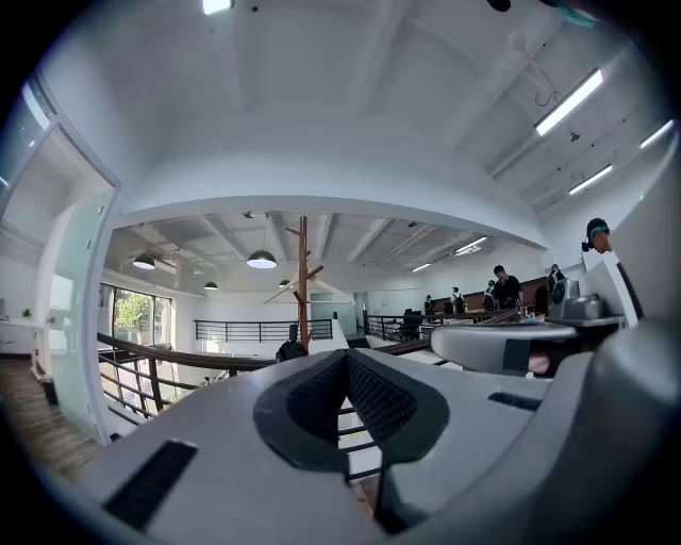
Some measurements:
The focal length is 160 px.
[request] Depth to the spot located at (292, 348), please. I need it in centimeters. Reply in plain English.
[reply] That's 56.9 cm.
[request] From this vantage point, how far off is the stand located at (302, 278) (centimeters)? Reply in plain English.
[reply] Roughly 70.2 cm from the viewpoint.
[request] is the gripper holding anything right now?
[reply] no, the gripper doesn't seem to be holding anything.
[request] How far does point (402, 306) lie from the point of view of this shot (centimeters)? Reply in plain English.
[reply] Point (402, 306) sits about 643.8 cm away.
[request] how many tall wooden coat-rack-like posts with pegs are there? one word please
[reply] one
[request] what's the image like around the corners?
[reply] dark, with a round fisheye edge
